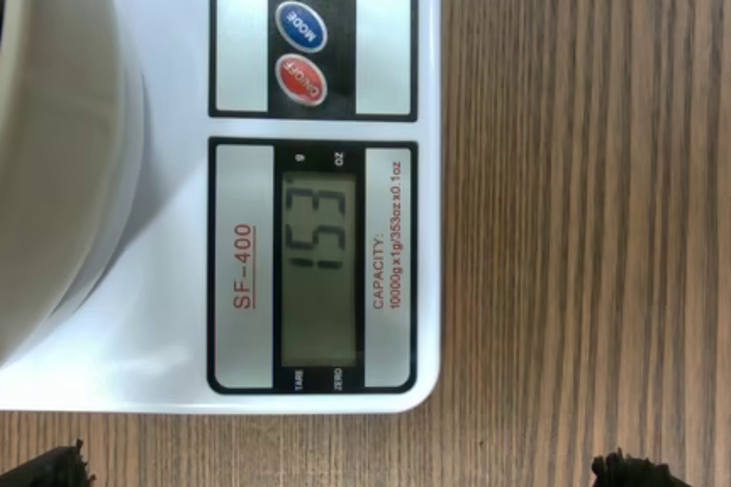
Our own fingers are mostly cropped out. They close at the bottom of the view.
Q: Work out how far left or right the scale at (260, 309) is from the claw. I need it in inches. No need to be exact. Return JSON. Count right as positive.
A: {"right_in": -1}
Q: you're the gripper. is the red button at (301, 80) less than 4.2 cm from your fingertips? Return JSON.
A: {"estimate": false}
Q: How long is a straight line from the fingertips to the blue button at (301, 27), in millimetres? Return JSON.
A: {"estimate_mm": 117}
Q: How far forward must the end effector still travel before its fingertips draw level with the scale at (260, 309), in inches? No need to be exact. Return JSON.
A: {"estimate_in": 2}
